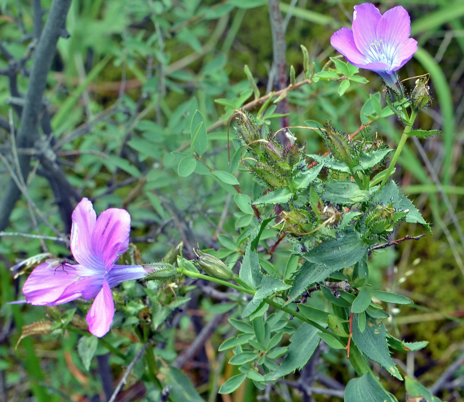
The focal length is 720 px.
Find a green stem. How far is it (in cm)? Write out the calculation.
Location: (400, 147)
Opposite edges: (382, 185), (416, 112)
Span in the image = sqrt((416 - 382)**2 + (185 - 112)**2) = 81 px
Real span ~ 3.1 cm
Depth = focal length * real span / span in the image = 720 * 3.1 / 81 = 27.6 cm
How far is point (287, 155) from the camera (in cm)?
26.8
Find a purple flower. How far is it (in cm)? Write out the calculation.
Location: (88, 267)
Opposite edges: (66, 302), (120, 209)
Span in the image = sqrt((120 - 66)**2 + (302 - 209)**2) = 108 px
Real span ~ 4.1 cm
Depth = focal length * real span / span in the image = 720 * 4.1 / 108 = 27.3 cm
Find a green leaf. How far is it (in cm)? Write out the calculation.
Location: (328, 260)
Opposite edges: (285, 303), (359, 236)
Span in the image = sqrt((359 - 285)**2 + (303 - 236)**2) = 100 px
Real span ~ 3.7 cm
Depth = focal length * real span / span in the image = 720 * 3.7 / 100 = 26.6 cm
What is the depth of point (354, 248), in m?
0.26
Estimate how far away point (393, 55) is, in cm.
28.3
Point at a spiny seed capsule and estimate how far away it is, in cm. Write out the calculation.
Location: (338, 144)
Opposite edges: (325, 123), (350, 165)
Span in the image = sqrt((350 - 325)**2 + (165 - 123)**2) = 49 px
Real span ~ 1.8 cm
Depth = focal length * real span / span in the image = 720 * 1.8 / 49 = 26.4 cm
